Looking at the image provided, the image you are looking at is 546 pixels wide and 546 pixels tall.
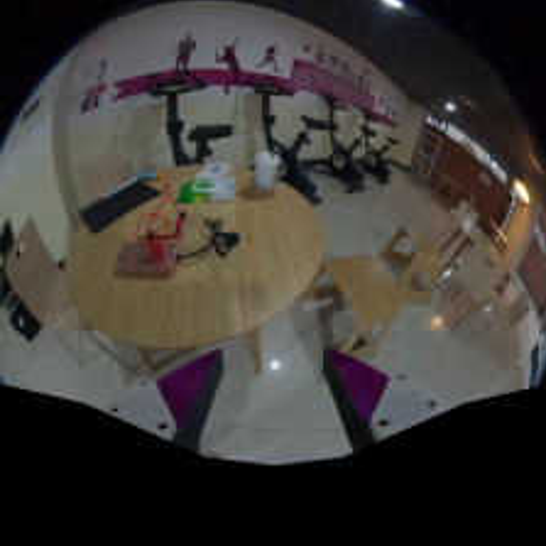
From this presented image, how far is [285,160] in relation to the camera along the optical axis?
6.878 feet

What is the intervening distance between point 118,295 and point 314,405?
1106 mm

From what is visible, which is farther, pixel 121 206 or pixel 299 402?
pixel 299 402

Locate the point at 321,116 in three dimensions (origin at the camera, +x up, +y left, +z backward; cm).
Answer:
(254.4, -79.2, -271.6)

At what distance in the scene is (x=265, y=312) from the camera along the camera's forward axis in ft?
1.43

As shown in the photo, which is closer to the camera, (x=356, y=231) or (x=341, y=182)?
(x=356, y=231)

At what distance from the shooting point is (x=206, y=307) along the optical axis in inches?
16.53

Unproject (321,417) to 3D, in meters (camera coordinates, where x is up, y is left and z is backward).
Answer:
(-0.811, -0.272, -0.975)

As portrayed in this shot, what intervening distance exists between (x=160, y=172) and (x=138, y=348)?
3.485ft

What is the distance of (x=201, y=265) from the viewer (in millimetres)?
493

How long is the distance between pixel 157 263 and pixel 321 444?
1176 mm

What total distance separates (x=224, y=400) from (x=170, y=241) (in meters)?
0.89

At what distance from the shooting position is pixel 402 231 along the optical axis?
1598mm

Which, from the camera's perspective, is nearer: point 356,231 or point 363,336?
point 363,336

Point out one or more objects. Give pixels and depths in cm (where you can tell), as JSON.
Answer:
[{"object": "magenta banner", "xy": [248, 79]}, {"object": "round wooden table", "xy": [246, 273], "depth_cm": 49.8}]

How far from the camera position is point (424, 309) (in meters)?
1.61

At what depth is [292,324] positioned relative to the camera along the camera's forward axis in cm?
137.8

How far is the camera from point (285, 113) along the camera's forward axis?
2.36 meters
